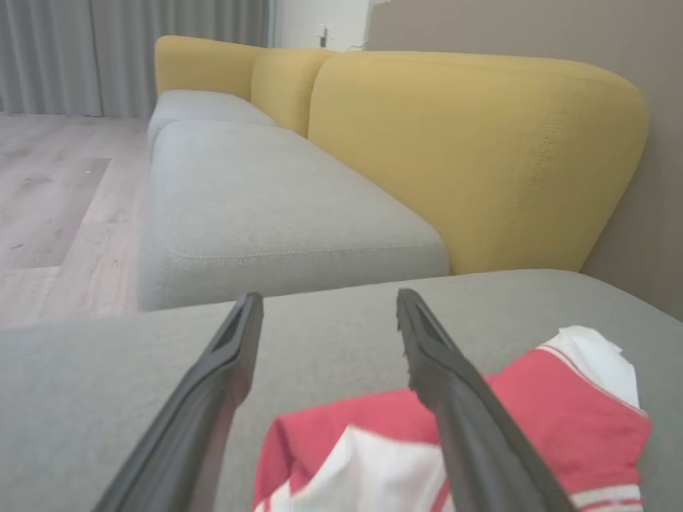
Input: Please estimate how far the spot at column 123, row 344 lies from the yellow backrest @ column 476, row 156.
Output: approx. 67.4 cm
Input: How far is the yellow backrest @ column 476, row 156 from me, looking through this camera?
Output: approx. 70.4 cm
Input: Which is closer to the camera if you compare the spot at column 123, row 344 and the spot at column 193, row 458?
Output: the spot at column 193, row 458
